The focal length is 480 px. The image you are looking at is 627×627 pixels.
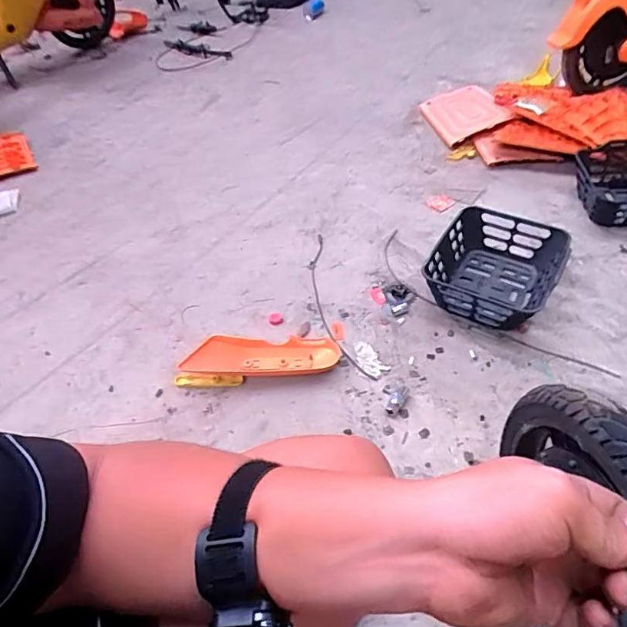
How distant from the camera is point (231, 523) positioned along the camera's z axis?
270 mm

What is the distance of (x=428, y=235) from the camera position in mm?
1430

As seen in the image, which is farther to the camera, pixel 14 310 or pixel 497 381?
pixel 14 310

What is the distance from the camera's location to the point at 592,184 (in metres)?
1.455

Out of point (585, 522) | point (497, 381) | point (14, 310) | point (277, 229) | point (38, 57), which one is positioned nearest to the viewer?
point (585, 522)

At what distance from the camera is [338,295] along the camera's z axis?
1249 mm

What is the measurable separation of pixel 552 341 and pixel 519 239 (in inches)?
12.65

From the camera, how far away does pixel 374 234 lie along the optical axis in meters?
1.430

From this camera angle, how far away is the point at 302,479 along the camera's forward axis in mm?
284

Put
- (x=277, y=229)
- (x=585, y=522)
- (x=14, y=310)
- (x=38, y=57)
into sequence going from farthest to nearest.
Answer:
1. (x=38, y=57)
2. (x=277, y=229)
3. (x=14, y=310)
4. (x=585, y=522)

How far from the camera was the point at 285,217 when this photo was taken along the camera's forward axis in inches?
57.61

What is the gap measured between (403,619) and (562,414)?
1.390ft

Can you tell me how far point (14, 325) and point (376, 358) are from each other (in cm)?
90.5

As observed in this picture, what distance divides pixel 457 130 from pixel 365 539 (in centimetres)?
181.6

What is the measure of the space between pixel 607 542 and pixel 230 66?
220.6 centimetres

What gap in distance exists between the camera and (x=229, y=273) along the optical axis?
133.1 centimetres

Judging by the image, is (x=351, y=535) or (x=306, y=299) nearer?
(x=351, y=535)

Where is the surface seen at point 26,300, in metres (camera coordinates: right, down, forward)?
(-0.755, -0.035, 1.261)

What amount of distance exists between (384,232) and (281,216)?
0.320 metres

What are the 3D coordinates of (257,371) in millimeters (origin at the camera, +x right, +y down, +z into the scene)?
(-126, 130, 1082)

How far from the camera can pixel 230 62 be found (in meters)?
2.050

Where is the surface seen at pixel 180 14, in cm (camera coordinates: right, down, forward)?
(-57.8, -130.5, 209.2)
